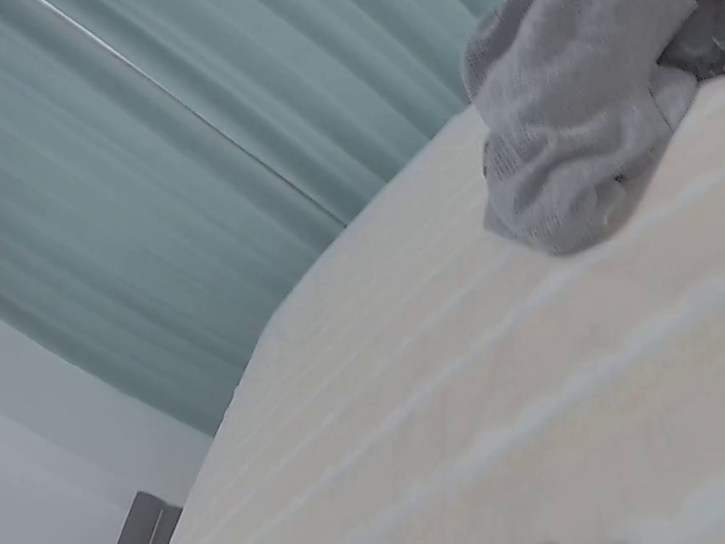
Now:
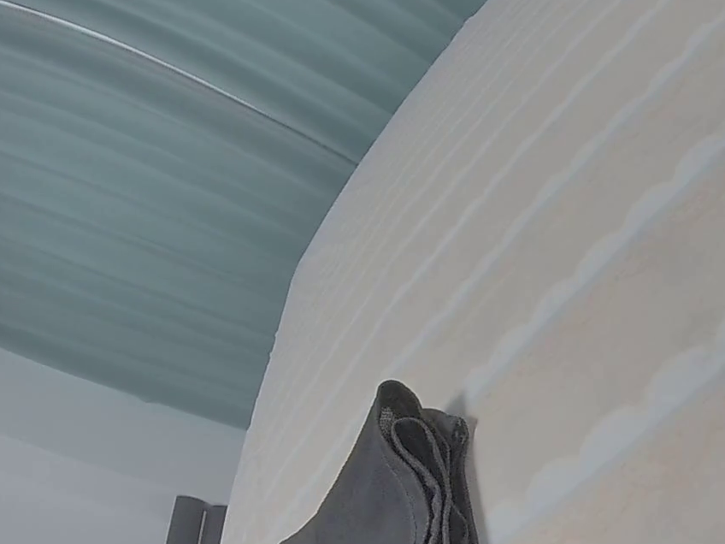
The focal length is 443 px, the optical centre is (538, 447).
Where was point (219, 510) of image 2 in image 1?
[174, 511]
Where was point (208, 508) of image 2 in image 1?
[165, 508]
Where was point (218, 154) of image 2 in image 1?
[216, 188]
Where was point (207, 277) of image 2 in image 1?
[194, 297]
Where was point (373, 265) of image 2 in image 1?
[267, 451]
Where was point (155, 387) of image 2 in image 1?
[135, 383]
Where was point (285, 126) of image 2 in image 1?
[282, 174]
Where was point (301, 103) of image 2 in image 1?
[299, 155]
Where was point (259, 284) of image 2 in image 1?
[242, 312]
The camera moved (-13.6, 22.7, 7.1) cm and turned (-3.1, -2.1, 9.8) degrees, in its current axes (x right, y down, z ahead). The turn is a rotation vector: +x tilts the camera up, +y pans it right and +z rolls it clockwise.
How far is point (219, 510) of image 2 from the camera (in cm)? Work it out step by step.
Match in image 1: (174, 511)
Lens distortion: too large to triangulate
Estimated depth: about 190.8 cm
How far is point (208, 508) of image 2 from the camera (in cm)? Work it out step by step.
Match in image 1: (165, 508)
Lens distortion: too large to triangulate
Estimated depth: about 188.1 cm
